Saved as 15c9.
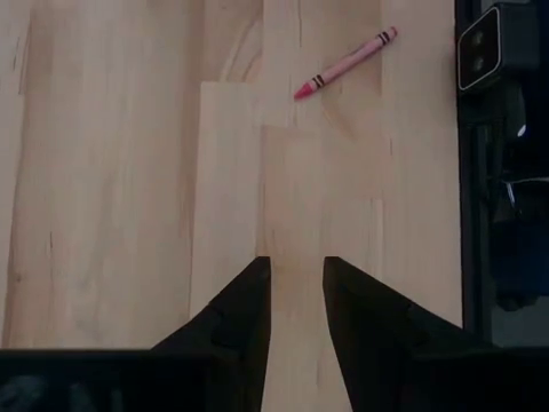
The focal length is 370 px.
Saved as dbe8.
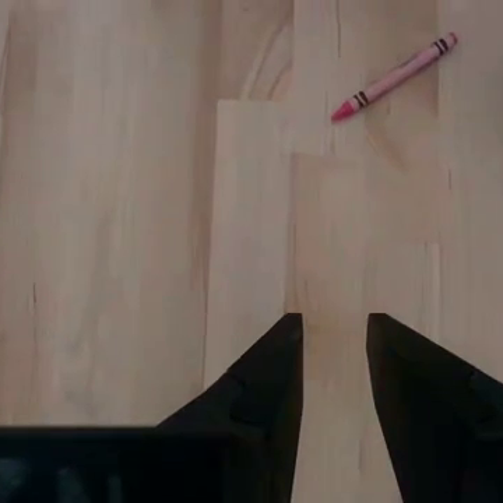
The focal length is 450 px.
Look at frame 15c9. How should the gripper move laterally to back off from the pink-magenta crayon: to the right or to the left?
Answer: left
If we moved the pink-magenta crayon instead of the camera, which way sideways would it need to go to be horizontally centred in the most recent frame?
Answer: left
